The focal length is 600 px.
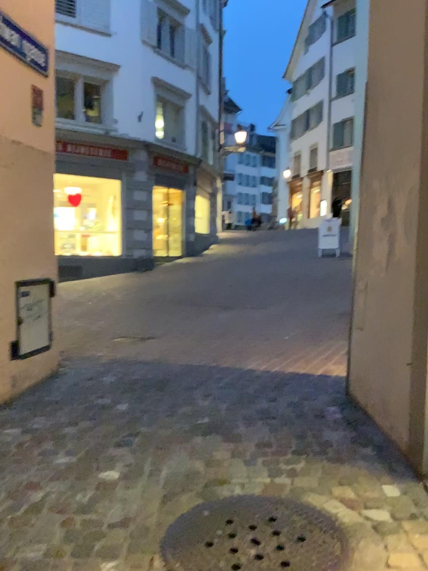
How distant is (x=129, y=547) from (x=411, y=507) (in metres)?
1.15

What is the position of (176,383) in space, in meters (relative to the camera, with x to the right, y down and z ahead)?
(-0.26, 0.71, 4.32)

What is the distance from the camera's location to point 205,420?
3519 millimetres

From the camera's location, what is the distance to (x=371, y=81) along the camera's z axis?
3145mm

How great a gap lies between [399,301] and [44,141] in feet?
9.59

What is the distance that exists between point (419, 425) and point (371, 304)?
0.85 metres

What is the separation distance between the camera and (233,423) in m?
3.45

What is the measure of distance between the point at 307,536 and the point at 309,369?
7.42ft

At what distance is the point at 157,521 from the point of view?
240 cm

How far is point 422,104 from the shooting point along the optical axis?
2.69 meters

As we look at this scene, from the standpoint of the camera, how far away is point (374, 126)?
3.20 meters

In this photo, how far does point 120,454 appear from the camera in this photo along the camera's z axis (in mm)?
3057

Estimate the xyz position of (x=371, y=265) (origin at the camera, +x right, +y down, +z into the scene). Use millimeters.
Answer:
(866, -110, 3312)

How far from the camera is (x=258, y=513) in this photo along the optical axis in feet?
8.06

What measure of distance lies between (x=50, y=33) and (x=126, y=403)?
116 inches

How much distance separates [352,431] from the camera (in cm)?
325

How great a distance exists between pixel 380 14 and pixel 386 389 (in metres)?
1.92

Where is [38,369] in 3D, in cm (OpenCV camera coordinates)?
(-130, 63, 446)
